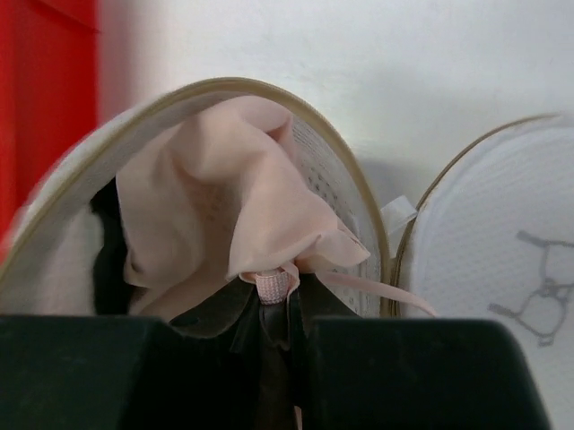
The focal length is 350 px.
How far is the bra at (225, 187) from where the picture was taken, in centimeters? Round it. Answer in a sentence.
Measured from the camera, the bra at (225, 187) is 12 centimeters away.
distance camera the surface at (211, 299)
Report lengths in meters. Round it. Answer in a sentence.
The camera sees the surface at (211, 299) at a depth of 0.09 meters.
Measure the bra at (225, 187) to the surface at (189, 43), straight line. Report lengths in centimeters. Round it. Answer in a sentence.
The 3D distance between the bra at (225, 187) and the surface at (189, 43) comes to 18 centimeters.
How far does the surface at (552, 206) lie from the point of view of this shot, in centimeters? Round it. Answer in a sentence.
Seen from the camera, the surface at (552, 206) lies at a depth of 18 centimeters.
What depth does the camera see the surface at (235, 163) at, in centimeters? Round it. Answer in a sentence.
The surface at (235, 163) has a depth from the camera of 11 centimeters.
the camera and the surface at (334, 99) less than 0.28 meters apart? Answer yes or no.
Yes
